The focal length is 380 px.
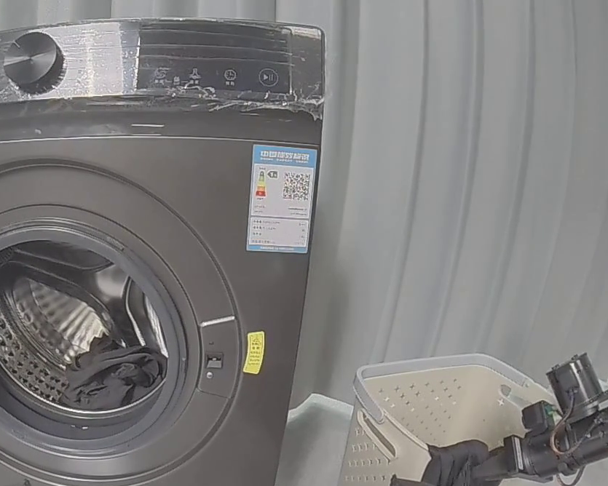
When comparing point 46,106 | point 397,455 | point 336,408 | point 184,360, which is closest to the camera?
point 46,106

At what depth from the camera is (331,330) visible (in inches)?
44.60

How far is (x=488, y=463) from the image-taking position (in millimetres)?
480

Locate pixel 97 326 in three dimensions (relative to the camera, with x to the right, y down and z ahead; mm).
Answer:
(-395, 158, 646)

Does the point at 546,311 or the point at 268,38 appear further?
the point at 546,311

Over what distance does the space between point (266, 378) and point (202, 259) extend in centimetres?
16.7

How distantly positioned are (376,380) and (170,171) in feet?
1.83

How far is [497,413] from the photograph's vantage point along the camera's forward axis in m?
0.77

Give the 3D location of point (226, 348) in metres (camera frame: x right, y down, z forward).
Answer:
(-0.088, 0.122, 0.424)

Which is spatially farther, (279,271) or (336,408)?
(336,408)

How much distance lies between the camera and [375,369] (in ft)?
2.34

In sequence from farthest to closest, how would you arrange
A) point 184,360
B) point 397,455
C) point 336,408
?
point 336,408 → point 397,455 → point 184,360

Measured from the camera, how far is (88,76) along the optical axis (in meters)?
0.32

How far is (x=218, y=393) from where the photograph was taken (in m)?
0.43

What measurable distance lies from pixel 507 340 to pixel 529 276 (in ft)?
0.75

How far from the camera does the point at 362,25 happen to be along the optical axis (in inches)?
38.19

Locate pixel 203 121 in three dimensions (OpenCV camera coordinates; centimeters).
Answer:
(-9.5, -12.3, 36.1)

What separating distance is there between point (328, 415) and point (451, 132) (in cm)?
88.3

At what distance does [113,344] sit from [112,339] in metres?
0.01

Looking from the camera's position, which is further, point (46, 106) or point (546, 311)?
point (546, 311)

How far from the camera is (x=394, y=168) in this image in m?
1.02

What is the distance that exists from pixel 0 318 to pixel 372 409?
2.041 ft

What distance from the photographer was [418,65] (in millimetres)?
954
